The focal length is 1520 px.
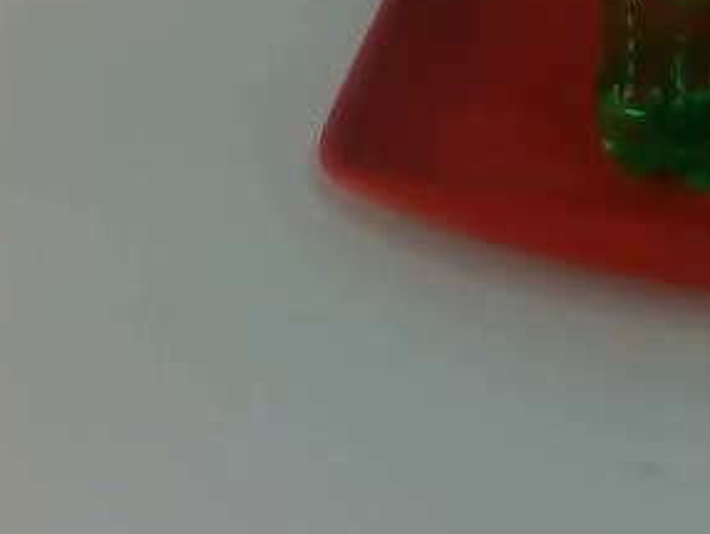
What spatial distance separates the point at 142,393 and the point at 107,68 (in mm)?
156

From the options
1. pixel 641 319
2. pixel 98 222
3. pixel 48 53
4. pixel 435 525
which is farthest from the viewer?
pixel 48 53

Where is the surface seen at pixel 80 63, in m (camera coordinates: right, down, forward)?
(-0.104, -0.078, 0.590)

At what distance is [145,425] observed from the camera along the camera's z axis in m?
0.48

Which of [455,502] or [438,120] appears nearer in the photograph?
[455,502]

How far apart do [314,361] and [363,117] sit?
0.322 feet

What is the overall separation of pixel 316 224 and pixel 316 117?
0.05 metres

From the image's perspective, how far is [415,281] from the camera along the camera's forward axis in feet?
1.66

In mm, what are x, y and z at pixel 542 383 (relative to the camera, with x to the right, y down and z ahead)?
(59, 37, 475)

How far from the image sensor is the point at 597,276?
0.50 m

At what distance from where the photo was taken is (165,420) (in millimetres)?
480

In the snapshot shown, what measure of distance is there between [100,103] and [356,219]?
0.12 metres

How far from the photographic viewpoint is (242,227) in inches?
20.83

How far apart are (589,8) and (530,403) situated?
18.2 cm

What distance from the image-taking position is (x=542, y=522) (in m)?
0.44

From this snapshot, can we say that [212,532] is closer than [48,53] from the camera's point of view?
Yes

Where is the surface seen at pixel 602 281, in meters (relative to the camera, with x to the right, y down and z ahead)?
(0.082, 0.005, 0.499)

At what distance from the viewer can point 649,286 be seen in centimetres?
49.6

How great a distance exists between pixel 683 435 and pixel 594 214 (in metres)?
0.08

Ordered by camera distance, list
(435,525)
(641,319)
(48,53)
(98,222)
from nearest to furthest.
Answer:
(435,525), (641,319), (98,222), (48,53)

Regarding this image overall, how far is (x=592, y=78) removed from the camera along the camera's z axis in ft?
1.82

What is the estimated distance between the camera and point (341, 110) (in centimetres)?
53.6

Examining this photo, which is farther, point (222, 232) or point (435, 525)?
point (222, 232)
